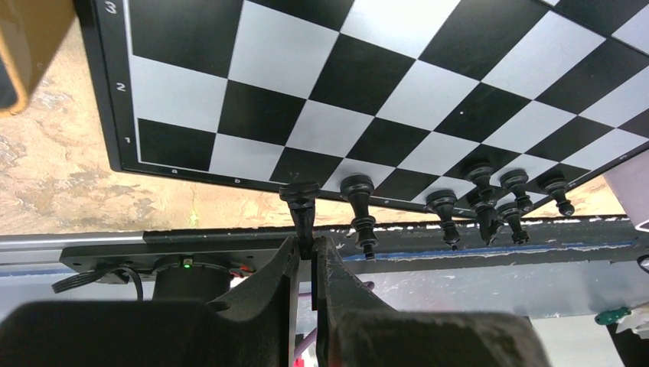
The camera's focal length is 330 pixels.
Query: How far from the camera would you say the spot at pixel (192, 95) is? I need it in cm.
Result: 12.7
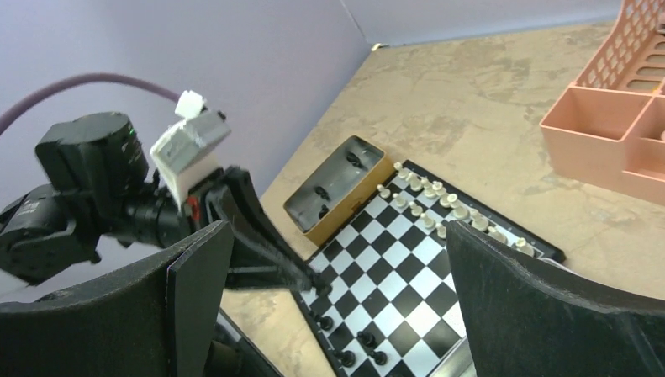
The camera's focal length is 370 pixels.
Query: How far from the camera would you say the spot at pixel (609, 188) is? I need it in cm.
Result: 40.0
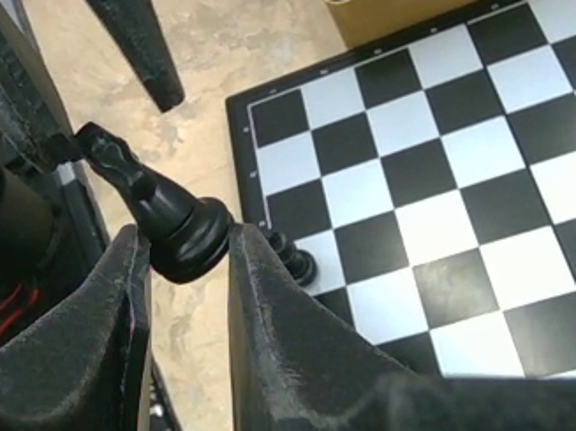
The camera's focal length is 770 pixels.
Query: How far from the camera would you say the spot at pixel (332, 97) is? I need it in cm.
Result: 42.5
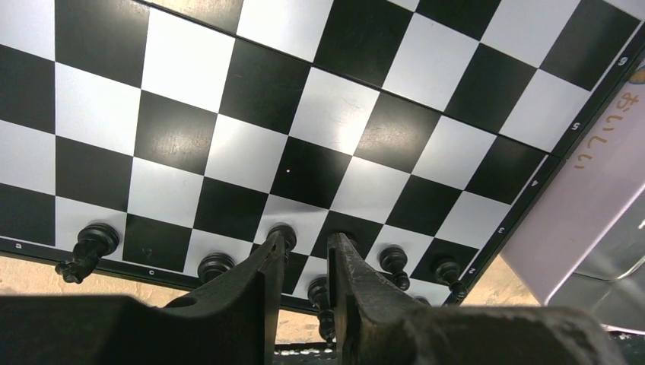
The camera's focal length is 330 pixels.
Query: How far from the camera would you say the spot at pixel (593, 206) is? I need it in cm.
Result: 15.2
